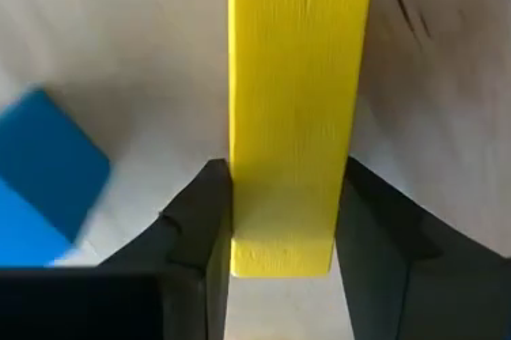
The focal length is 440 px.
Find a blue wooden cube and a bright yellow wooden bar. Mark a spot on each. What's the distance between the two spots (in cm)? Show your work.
Blue wooden cube: pixel (2, 184), depth ≈ 8.3 cm
Bright yellow wooden bar: pixel (296, 102), depth ≈ 8.3 cm
Gap in the image plane ≈ 5.8 cm
Depth gap = 8.3 − 8.3 = 0.0 cm
Straight-line distance = √(gap in the image plane² + depth gap²) = √(5.8² + 0.0²) = 5.8 cm
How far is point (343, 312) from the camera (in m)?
0.13
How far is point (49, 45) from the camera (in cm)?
10.1
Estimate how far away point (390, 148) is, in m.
0.11
